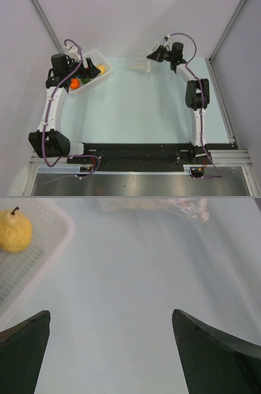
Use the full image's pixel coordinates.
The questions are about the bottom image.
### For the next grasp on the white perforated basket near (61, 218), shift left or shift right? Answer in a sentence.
With the gripper as reference, the white perforated basket near (61, 218) sits to the left.

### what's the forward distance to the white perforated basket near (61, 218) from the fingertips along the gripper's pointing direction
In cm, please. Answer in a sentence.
The fingertips would draw level with the white perforated basket near (61, 218) after a forward move of 23.8 cm.

